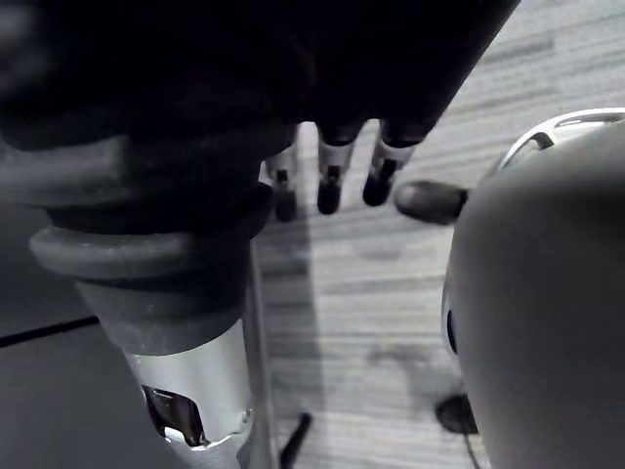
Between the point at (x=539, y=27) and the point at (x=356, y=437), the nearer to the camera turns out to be the point at (x=539, y=27).
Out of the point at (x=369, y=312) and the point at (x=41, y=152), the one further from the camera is the point at (x=369, y=312).
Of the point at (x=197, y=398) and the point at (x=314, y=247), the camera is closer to the point at (x=197, y=398).
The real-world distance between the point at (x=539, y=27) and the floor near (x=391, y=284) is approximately 51.2 cm.
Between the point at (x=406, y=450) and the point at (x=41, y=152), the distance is 74.2 cm.
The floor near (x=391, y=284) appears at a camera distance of 58.6 cm.
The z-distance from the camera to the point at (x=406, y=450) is 59.8 cm.
